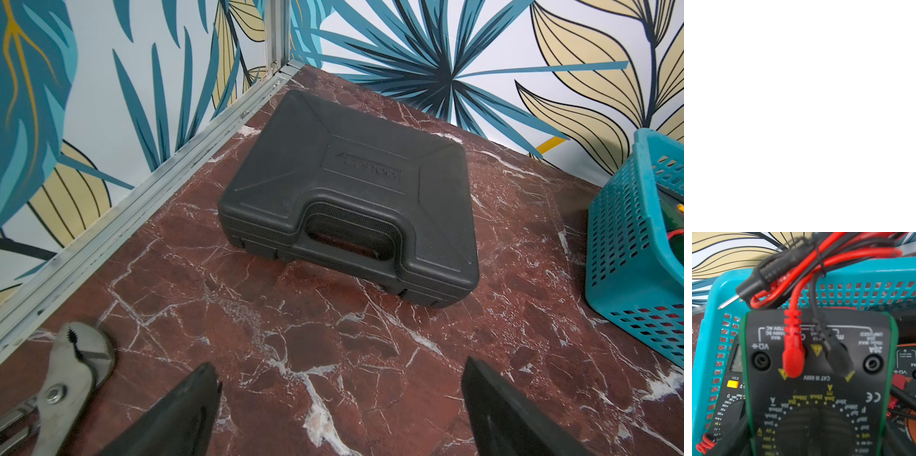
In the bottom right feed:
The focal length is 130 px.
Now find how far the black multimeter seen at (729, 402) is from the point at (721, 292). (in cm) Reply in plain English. Straight-line distance, the point at (721, 292) to the black multimeter seen at (729, 402): 13.3 cm.
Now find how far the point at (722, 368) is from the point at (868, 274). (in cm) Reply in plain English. Straight-line distance, the point at (868, 274) to the point at (722, 368): 21.6 cm.
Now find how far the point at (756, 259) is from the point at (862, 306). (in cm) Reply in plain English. Straight-line distance, the point at (862, 306) to the point at (756, 259): 20.6 cm.
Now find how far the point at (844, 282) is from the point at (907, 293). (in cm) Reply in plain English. Straight-line distance, the point at (907, 293) to the point at (844, 282): 7.5 cm.
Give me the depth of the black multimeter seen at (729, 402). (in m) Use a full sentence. The black multimeter seen at (729, 402) has a depth from the camera of 0.155 m.
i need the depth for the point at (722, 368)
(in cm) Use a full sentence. The camera sees the point at (722, 368) at a depth of 18.7 cm.
